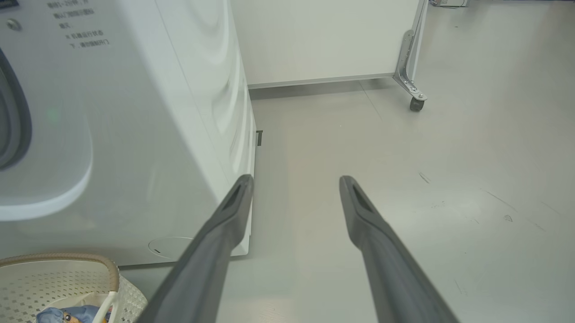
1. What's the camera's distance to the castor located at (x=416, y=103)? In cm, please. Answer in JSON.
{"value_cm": 74.5}
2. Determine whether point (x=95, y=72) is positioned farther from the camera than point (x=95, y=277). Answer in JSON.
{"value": false}
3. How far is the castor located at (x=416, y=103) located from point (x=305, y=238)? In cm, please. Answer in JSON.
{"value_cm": 60.4}
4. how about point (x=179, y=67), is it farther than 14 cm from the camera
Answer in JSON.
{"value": true}
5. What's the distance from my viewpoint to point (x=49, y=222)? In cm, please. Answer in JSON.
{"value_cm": 29.1}
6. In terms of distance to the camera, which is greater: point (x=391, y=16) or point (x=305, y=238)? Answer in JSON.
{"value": "point (x=391, y=16)"}
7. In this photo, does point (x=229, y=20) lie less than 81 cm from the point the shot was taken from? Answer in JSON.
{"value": true}
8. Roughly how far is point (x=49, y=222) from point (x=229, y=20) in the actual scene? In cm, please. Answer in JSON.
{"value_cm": 46.4}
